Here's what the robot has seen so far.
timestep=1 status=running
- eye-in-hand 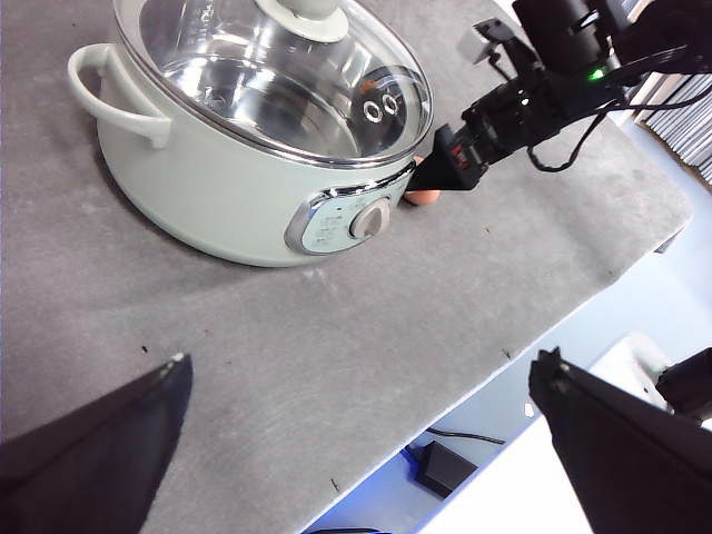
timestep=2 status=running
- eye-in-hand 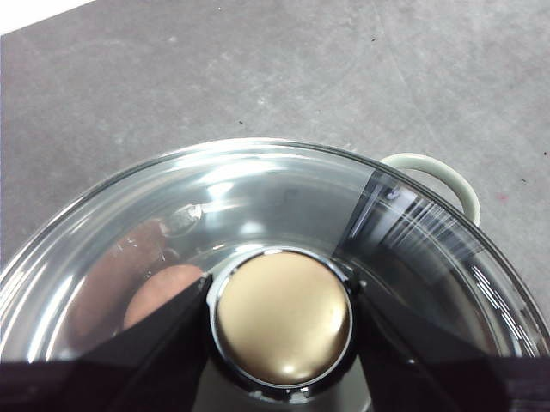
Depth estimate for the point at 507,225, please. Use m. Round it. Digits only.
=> 0.37
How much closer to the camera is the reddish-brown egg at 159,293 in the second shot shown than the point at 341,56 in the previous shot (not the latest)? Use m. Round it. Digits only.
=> 0.28
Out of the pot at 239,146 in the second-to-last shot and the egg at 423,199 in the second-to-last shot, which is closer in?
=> pot
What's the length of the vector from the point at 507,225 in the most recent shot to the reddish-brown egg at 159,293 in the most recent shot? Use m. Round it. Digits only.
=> 0.34
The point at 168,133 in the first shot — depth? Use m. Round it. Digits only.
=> 0.31
